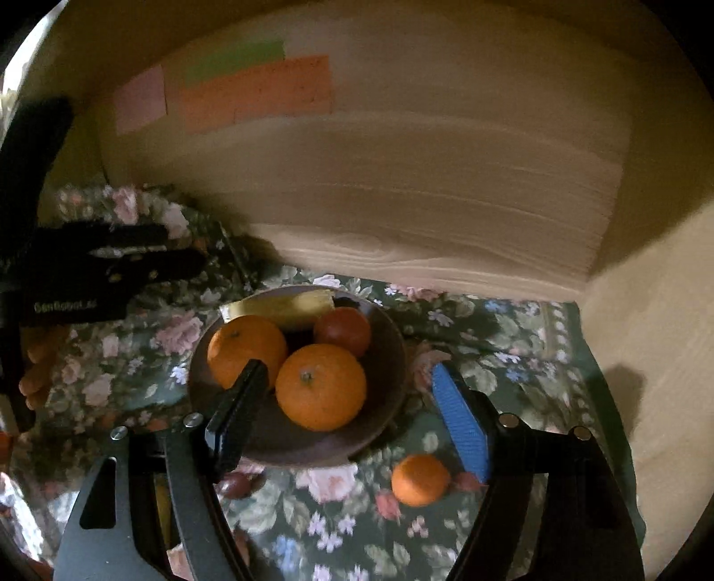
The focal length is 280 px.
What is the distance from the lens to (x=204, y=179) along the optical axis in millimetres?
309

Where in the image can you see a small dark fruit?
(236, 484)

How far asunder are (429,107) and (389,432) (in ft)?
0.914

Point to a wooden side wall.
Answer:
(646, 357)

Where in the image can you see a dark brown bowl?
(388, 357)

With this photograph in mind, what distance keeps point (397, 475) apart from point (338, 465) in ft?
0.148

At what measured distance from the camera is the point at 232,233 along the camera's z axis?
0.352 m

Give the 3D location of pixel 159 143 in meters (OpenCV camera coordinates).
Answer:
(-0.275, -0.221, 0.282)

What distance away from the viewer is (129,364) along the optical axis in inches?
9.05

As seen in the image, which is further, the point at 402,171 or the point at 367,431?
the point at 402,171

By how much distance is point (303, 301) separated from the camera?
251mm

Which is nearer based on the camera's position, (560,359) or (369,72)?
(369,72)

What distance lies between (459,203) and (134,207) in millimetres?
365

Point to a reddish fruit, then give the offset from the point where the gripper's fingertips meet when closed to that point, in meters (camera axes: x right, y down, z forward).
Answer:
(342, 332), offset (-0.007, -0.009, 0.085)

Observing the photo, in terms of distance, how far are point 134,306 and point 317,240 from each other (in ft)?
0.869

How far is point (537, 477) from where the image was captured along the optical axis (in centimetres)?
14.3

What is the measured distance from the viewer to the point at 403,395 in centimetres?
19.4

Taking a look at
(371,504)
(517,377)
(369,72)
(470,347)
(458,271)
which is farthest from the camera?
(458,271)

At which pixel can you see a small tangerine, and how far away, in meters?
(419, 479), 0.139 meters

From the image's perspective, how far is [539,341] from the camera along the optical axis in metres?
0.235

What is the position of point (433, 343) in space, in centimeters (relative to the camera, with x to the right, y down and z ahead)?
(8.3, 4.6, 26.2)

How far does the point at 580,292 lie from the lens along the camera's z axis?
251mm
